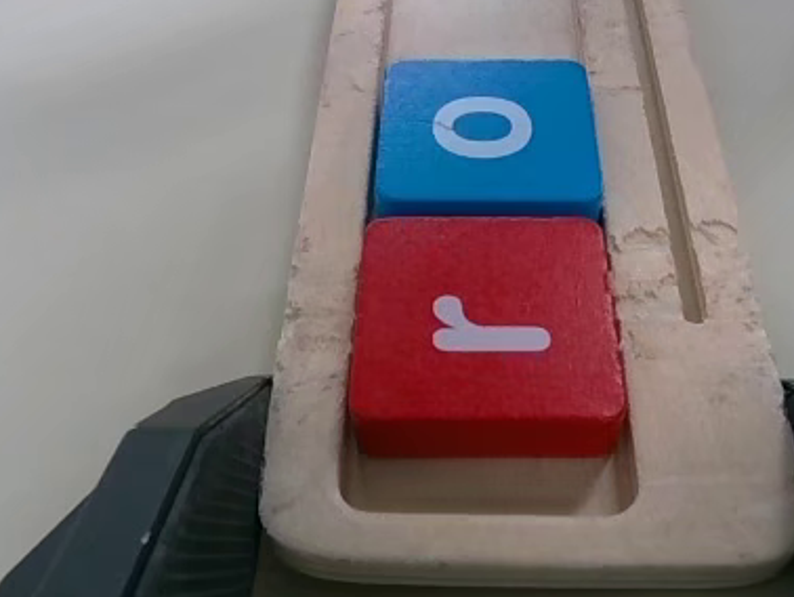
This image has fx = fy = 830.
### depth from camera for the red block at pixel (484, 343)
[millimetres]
102 millimetres

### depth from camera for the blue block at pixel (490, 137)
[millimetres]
124 millimetres

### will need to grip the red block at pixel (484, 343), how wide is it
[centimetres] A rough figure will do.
3 centimetres

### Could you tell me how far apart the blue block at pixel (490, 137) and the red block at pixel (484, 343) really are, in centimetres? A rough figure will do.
4 centimetres

